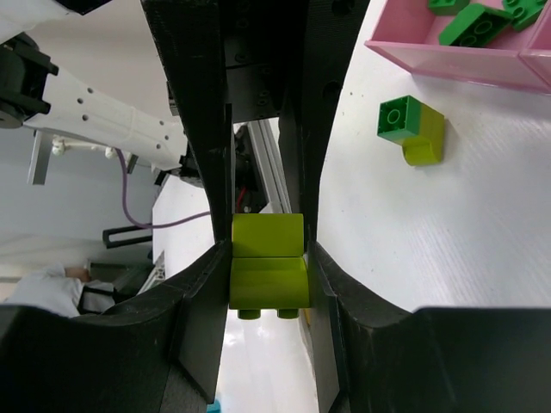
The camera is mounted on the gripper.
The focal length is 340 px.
Which direction, right or left, must x grow across the image so that the yellow-green brick at (261, 236) gets a larger x than the green-and-yellow brick at (410, 124)?
=> left
If tape were laid horizontally from the left edge of the picture, which would it reach only using more tape, the green-and-yellow brick at (410, 124) or the yellow-green brick at (261, 236)?
=> the green-and-yellow brick
To move the pink bin at (408, 29) toward the frame edge it is already nearest, should the wrist yaw left or right?
=> left
If someone wrote a plus sign in front of their answer for the length of the green-and-yellow brick at (410, 124) minus the length of the yellow-green brick at (261, 236), did they err?
=> no
Would the part of the pink bin at (408, 29) survive a crop that discards the right half of the image?
=> no
Compared with the green-and-yellow brick at (410, 124), is the yellow-green brick at (261, 236) the object that calls for a narrower grip from the robot hand?
=> yes
